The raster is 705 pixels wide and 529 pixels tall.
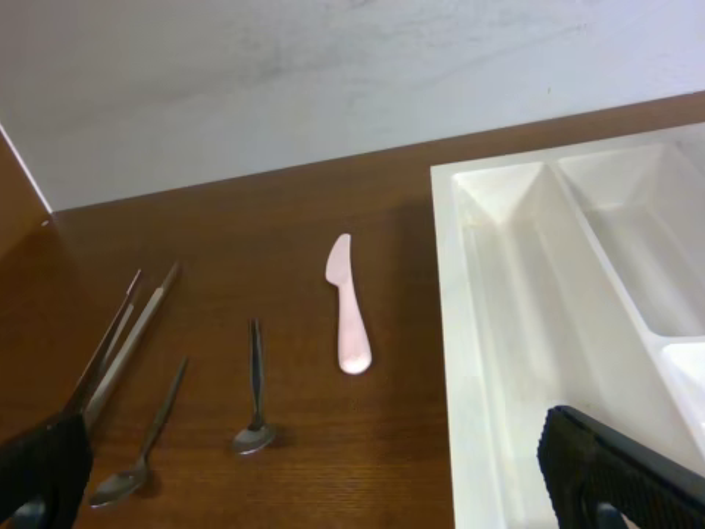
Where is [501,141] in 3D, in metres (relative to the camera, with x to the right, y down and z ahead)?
(0.162, -0.135, 0.535)

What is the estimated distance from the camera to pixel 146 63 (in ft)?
1.798

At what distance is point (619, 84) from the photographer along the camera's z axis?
52.2 cm

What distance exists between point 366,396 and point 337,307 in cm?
8.9

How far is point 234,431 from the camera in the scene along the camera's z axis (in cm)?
29.3

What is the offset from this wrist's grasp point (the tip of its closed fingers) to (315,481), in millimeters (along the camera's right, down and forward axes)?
(-13, 83, 160)

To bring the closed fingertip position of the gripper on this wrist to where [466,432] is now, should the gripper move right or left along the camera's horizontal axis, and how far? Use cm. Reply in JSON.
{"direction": "right", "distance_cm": 5.4}

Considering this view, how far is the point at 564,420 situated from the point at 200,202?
0.555 metres

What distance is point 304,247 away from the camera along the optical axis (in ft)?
1.463

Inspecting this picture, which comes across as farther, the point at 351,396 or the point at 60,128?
the point at 60,128

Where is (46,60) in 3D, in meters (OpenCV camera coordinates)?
(-0.377, -0.251, 0.558)

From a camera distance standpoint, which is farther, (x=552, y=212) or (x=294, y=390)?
(x=552, y=212)

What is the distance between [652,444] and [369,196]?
34.1cm

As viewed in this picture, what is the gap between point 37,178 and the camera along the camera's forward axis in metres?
0.653

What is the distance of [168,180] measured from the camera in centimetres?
63.4

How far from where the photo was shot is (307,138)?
23.02 inches

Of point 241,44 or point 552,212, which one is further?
point 241,44

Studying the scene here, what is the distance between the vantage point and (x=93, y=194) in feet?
2.164

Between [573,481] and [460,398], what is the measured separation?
0.128 meters

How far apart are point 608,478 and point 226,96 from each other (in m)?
0.572

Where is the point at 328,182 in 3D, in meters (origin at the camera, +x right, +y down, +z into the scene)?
(-0.029, -0.093, 0.546)

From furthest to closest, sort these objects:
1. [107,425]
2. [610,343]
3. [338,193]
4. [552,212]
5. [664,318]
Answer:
[338,193]
[552,212]
[107,425]
[664,318]
[610,343]

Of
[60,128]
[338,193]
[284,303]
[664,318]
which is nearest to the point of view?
[664,318]

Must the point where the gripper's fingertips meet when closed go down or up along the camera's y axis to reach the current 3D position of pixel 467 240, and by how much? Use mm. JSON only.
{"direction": "up", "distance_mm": 53}

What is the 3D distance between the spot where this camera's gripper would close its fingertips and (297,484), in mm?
184

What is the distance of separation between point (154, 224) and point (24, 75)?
26.0 cm

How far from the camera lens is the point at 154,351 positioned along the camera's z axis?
0.370 meters
